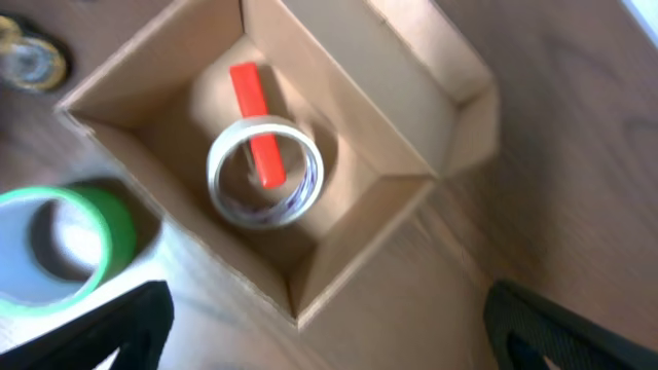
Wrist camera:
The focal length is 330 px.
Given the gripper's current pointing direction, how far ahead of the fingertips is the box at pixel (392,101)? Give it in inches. 6.5 in ahead.
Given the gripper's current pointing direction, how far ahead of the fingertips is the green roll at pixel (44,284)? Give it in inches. 5.3 in ahead.
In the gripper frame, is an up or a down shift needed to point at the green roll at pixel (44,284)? Shift down.
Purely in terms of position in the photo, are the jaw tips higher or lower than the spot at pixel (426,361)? The jaw tips are higher in the photo.
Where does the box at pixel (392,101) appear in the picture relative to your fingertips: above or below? In the picture, the box at pixel (392,101) is above the fingertips.
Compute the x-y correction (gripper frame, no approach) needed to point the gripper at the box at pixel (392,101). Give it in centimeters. You'd move 4.5 cm right and 2.7 cm up.
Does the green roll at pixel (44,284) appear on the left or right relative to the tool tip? Left, I think.
